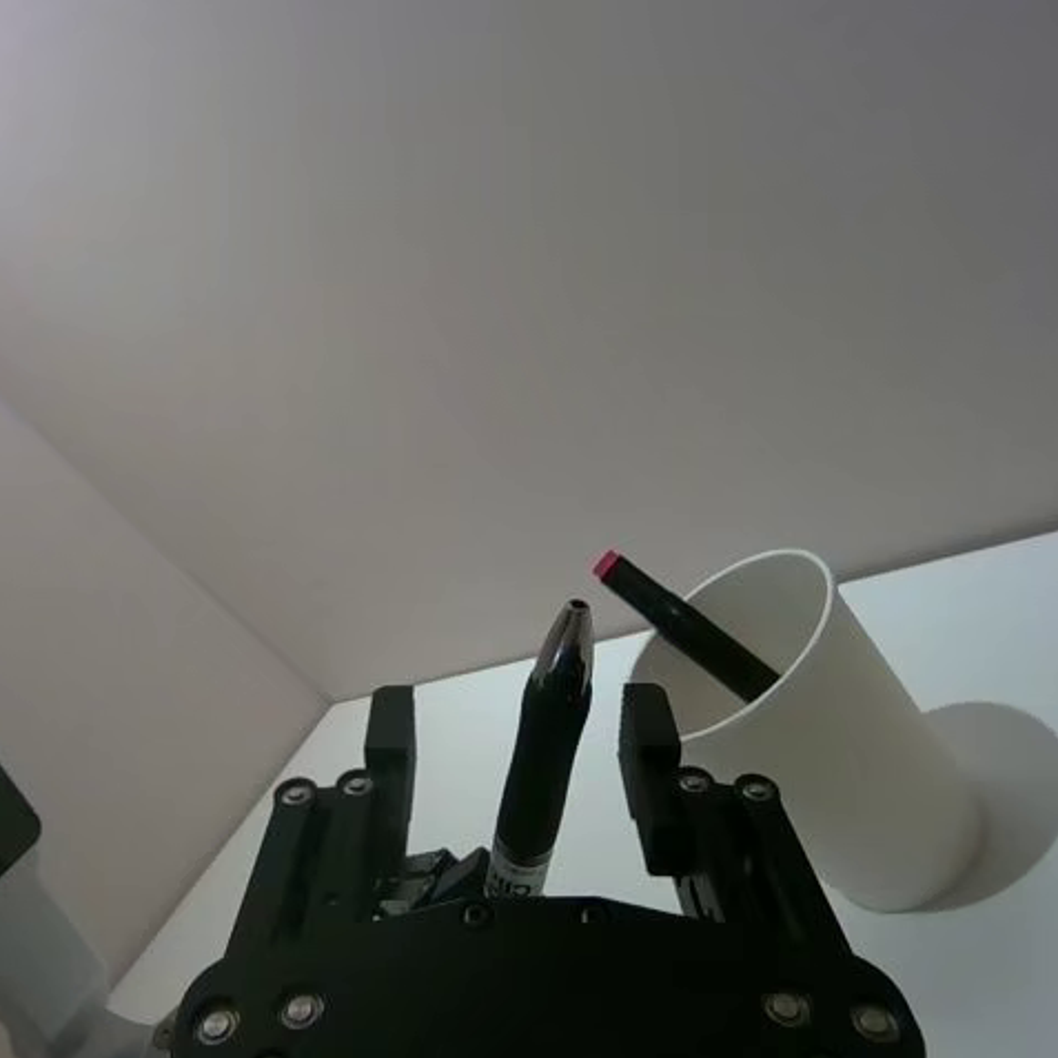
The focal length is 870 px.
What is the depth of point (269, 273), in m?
0.566
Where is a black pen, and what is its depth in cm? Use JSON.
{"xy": [560, 682], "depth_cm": 15.2}
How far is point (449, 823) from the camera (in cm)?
61.3
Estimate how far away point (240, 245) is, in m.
0.561
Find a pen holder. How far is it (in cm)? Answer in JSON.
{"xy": [881, 804], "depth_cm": 28.5}
